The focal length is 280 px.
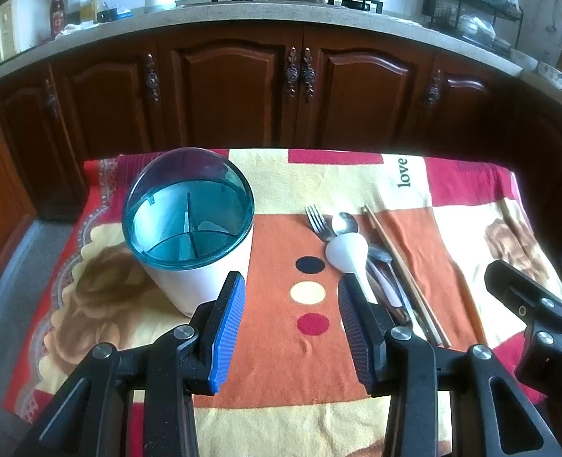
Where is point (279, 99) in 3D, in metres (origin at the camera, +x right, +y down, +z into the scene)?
(-0.006, -0.366, 0.739)

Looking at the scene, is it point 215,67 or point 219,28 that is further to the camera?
point 215,67

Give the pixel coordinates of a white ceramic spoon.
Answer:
(346, 256)

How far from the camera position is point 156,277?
0.219m

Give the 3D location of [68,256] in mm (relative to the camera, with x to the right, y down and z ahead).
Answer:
(-323, 46, 336)

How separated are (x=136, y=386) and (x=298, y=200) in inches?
14.60

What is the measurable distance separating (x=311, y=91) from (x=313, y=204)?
1.514 feet

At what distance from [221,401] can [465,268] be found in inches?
14.17

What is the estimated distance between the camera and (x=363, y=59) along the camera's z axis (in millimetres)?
653

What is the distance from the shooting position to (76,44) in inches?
20.38

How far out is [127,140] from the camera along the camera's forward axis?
0.791 m

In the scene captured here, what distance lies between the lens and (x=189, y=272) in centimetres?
20.6

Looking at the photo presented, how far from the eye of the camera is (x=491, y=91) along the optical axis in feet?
2.244

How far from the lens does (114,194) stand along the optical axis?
42.3cm

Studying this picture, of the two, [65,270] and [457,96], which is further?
[457,96]

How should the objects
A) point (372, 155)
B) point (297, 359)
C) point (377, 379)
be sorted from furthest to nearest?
point (372, 155), point (297, 359), point (377, 379)

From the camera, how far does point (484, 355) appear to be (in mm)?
62

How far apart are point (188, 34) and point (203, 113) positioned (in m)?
0.246
